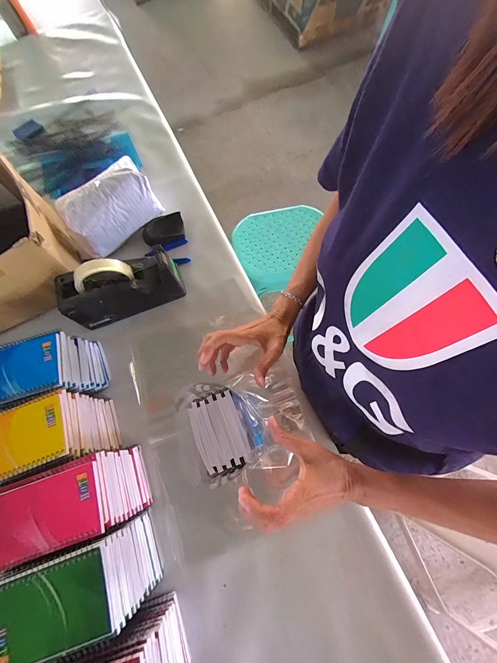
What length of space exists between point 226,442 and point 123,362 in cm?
28.1

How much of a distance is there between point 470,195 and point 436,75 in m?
0.074

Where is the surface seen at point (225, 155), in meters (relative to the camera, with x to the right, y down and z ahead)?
(-0.130, -0.998, 1.606)

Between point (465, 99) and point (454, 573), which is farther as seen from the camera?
point (454, 573)

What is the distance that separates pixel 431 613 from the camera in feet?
3.124

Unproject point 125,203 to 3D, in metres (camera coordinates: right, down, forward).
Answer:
(-0.232, -0.243, 0.537)

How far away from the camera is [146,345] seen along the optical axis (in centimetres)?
53.3

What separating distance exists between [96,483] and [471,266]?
17.01 inches

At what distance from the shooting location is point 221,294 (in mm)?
554

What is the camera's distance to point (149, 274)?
1.638ft

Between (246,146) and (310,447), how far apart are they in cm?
176.4

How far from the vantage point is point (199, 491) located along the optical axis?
443 mm

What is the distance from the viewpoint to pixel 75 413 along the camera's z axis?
0.401 metres

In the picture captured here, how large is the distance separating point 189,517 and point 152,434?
137 millimetres

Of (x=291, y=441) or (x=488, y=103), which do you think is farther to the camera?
(x=291, y=441)

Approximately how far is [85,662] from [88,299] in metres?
0.453

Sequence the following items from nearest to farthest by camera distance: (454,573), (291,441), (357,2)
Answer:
(291,441) → (454,573) → (357,2)

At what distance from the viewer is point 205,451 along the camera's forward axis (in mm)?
346

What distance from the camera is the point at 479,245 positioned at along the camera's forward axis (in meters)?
0.162

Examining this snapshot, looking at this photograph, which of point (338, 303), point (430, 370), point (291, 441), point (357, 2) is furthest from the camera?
point (357, 2)

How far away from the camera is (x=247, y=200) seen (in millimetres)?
1595

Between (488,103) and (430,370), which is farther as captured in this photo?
(430,370)

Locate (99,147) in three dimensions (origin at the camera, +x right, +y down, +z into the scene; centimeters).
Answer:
(-35.0, -43.1, 66.5)
